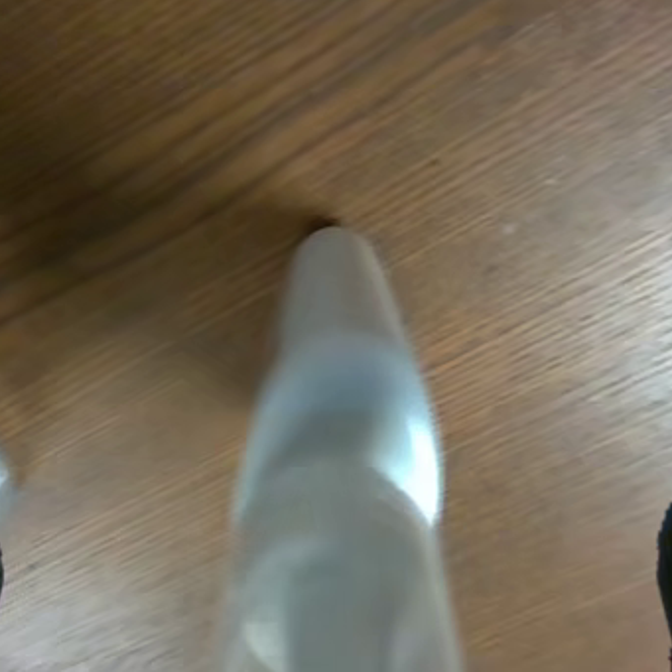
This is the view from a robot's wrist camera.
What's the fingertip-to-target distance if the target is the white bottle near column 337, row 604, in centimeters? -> 2.0cm.
